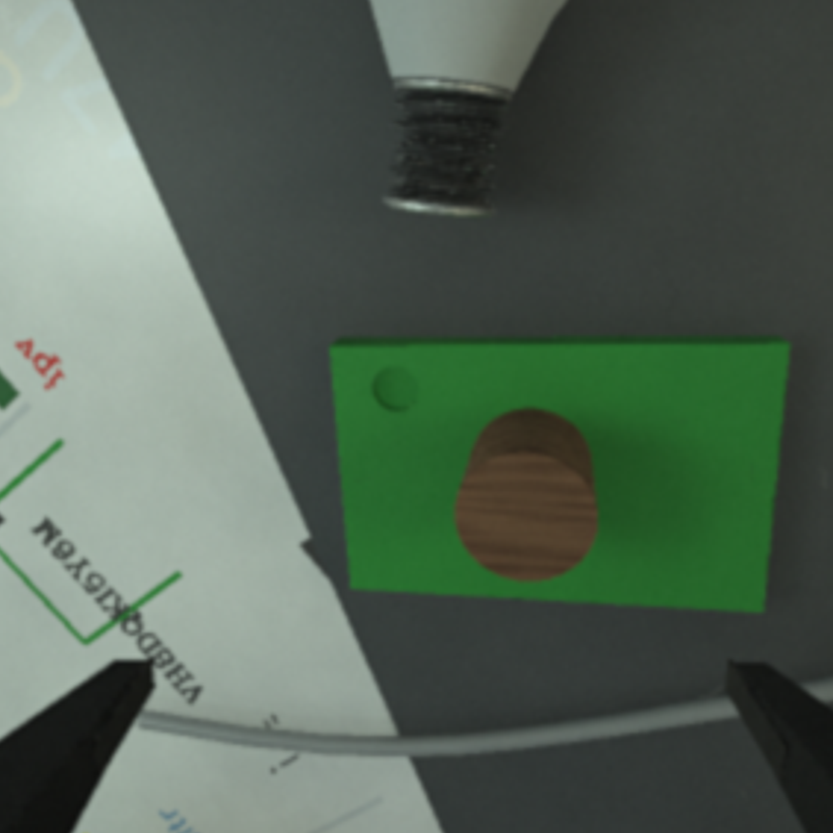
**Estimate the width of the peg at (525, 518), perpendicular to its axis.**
3.2 centimeters.

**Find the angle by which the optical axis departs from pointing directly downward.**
22 degrees.

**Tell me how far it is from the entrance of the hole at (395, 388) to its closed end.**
0.3 centimeters.

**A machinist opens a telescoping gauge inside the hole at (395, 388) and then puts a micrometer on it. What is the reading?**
1.3 centimeters.

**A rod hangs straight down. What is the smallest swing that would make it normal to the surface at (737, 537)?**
0 degrees.

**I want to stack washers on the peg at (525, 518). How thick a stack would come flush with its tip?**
3.1 centimeters.

